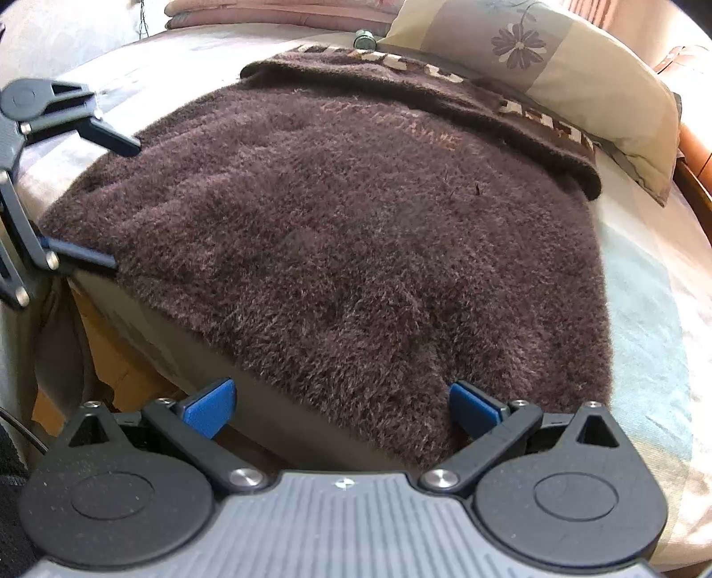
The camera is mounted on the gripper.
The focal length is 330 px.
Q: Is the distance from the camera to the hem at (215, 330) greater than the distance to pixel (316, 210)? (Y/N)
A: N
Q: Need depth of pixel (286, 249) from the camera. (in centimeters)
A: That's 18.6cm.
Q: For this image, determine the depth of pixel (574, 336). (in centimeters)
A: Roughly 16.3cm from the viewpoint.
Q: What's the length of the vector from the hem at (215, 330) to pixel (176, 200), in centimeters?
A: Looks like 11.3cm.
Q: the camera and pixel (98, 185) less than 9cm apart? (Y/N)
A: N
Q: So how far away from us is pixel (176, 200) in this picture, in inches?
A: 8.1in.
